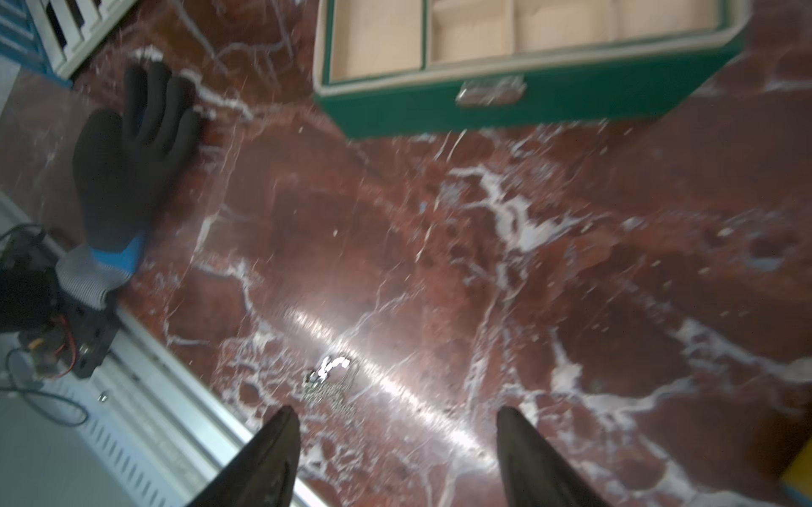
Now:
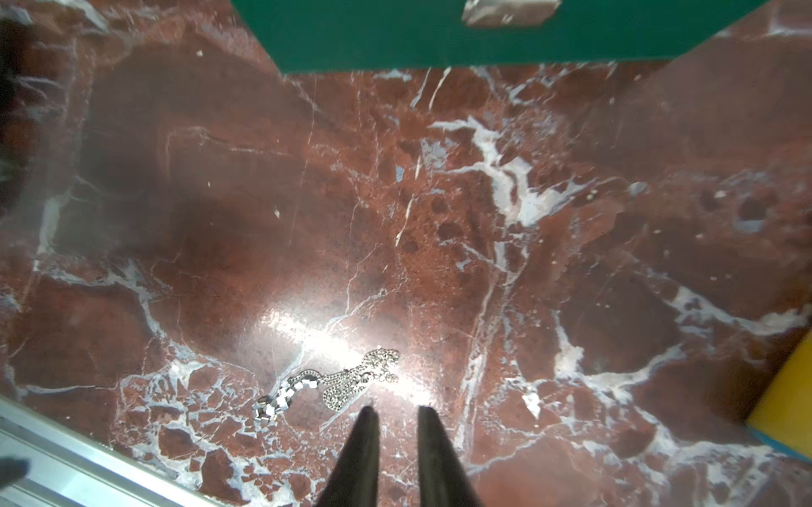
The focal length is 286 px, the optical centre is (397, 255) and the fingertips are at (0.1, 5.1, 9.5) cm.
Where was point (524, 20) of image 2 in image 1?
[500, 101]
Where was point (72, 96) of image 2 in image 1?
[228, 157]
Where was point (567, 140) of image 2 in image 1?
[562, 182]
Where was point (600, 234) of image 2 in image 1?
[596, 262]
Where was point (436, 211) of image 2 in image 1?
[449, 236]
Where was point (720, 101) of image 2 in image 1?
[716, 148]
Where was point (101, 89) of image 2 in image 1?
[243, 152]
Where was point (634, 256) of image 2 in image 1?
[633, 284]
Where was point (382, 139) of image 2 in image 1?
[411, 182]
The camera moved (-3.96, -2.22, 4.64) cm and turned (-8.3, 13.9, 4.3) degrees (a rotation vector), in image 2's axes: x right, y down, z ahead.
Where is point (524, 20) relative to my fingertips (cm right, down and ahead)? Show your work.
Match in image 1: (500, 101)
Lens distortion: small
Corrected for the turn = (500, 101) rotated by (8.3, -13.9, -4.3) degrees = (419, 48)
Parallax in x = 419 - 524 = -105 px
Pixels from centre = 419 - 397 = 22 px
Depth = (focal length × move right - pixels from centre × move ahead) / parallax = (286 × (-3.96) - 22 × 4.64) / (-105) = (-1132.56 - 102.08) / (-105) = -1234.64 / (-105) = 11.8 cm
Right of the camera ≈ 5.2 cm
Down from the camera ≈ -9.1 cm
From the fingertips = (right, down, depth) - fingertips = (5.2, -9.1, 11.8) - (0.1, 5.1, 9.5) = (5.1, -14.2, 2.3) cm
Would the fingertips close on that exact spot? no
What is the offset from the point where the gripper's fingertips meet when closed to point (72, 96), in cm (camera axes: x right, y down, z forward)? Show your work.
Match in image 1: (228, 157)
Lens distortion: small, but non-square pixels can throw off triangulation
Depth ≈ 17.1 cm
Right of the camera ≈ -19.5 cm
Down from the camera ≈ -8.9 cm
From the fingertips = (right, down, depth) - fingertips = (-19.5, -8.9, 17.1) - (0.1, 5.1, 9.5) = (-19.6, -14.0, 7.6) cm
Would the fingertips close on that exact spot? no
